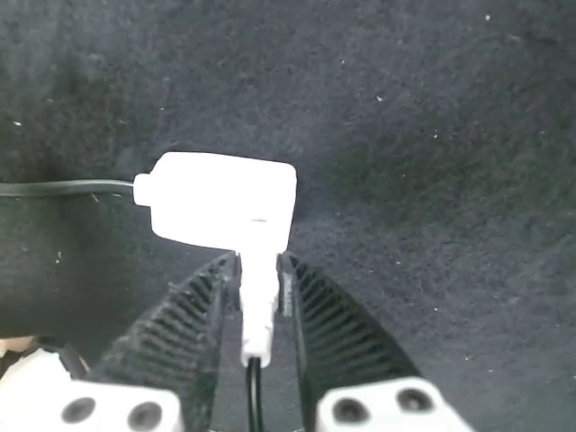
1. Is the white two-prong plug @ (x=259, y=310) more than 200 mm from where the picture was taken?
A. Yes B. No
B
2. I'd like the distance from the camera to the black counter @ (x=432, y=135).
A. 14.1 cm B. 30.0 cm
A
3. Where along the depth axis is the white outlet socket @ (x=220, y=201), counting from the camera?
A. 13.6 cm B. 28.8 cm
A
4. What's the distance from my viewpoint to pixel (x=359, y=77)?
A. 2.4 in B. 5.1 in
B
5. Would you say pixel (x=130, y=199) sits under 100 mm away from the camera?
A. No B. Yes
A
